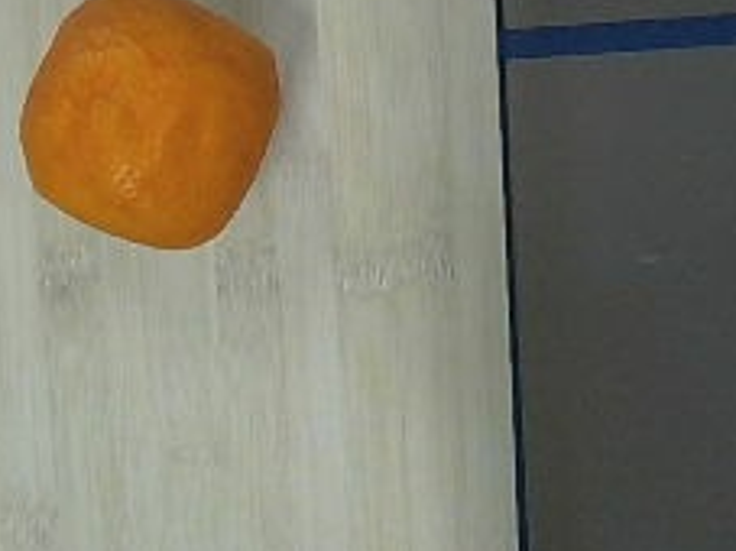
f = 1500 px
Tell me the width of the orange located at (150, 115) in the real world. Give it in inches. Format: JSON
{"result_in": 2.7}
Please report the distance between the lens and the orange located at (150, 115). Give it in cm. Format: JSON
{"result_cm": 40.7}
